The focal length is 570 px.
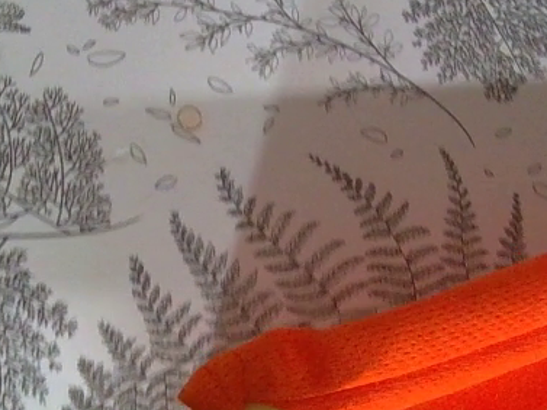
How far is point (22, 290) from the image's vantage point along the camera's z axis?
0.158 meters

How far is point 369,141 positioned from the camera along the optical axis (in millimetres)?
184

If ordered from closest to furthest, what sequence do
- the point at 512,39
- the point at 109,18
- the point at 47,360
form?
the point at 47,360, the point at 109,18, the point at 512,39

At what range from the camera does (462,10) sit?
0.198 metres

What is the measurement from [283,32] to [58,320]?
11.4cm

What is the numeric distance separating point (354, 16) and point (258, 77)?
39mm

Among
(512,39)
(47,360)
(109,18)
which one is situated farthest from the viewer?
(512,39)

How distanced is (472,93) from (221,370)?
0.466ft

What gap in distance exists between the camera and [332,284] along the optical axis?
0.174 metres

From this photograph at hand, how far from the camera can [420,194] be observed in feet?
0.605

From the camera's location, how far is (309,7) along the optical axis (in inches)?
7.42

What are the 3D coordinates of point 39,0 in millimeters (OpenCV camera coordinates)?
(-73, -64, 173)

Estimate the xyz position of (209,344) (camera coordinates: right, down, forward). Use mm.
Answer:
(-19, 41, 165)

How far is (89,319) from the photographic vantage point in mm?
160

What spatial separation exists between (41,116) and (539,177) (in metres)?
0.160

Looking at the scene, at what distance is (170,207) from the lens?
17.0cm

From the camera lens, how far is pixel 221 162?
0.175 m

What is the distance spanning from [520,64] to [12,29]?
16.5cm

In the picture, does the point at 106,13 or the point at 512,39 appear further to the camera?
the point at 512,39

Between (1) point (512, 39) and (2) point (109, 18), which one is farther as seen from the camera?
(1) point (512, 39)

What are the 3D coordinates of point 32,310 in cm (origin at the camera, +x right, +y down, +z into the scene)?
(-7.0, 3.1, 15.8)

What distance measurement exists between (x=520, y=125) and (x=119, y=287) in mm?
140

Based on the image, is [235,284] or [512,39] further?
[512,39]
